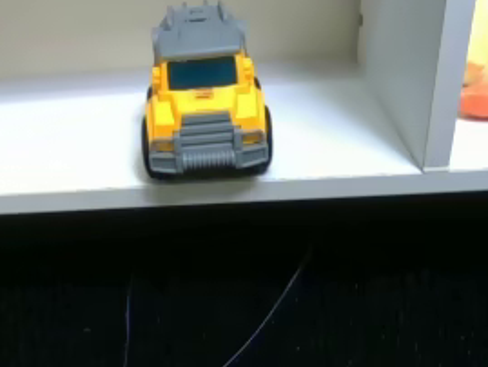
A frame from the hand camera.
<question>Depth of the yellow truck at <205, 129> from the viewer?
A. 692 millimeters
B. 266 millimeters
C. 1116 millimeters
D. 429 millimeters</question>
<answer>B</answer>
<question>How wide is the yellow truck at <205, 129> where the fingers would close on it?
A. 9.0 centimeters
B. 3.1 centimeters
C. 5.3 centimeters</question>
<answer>C</answer>
